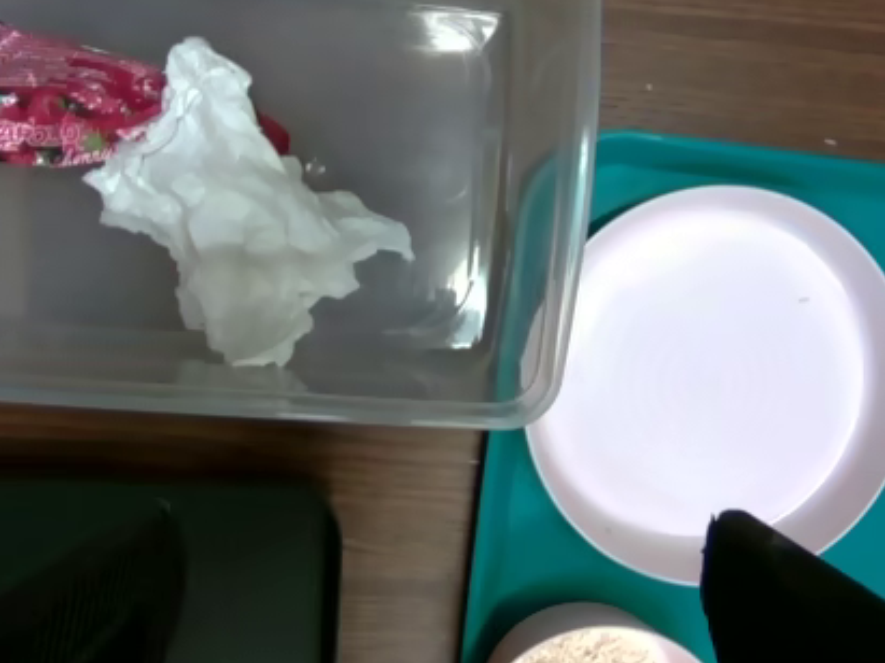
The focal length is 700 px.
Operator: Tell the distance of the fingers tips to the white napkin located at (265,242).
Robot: approx. 20.9 cm
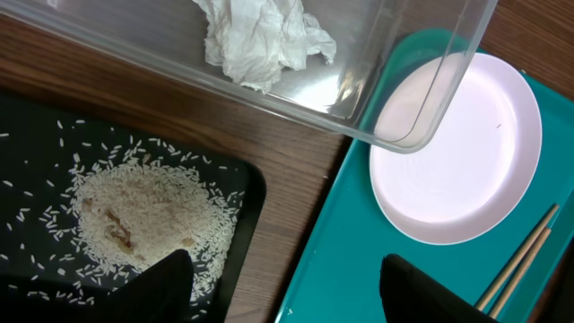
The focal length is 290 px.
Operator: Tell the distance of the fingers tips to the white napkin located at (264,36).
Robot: approx. 16.7 cm
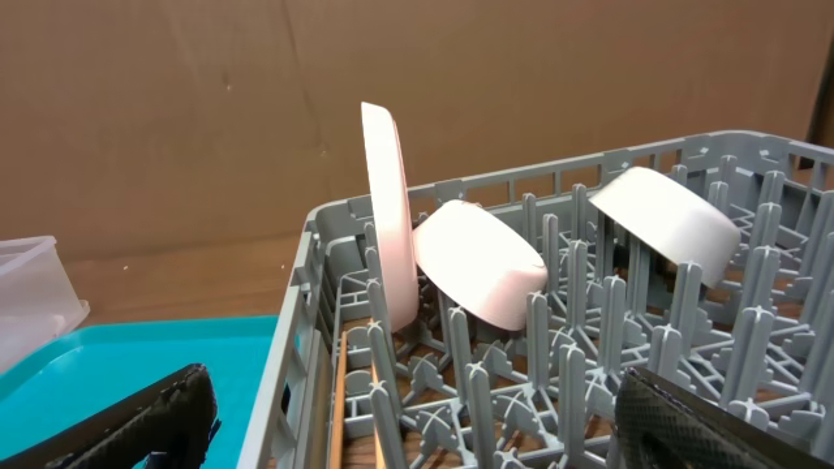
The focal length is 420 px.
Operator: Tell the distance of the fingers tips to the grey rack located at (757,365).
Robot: approx. 24.4 cm
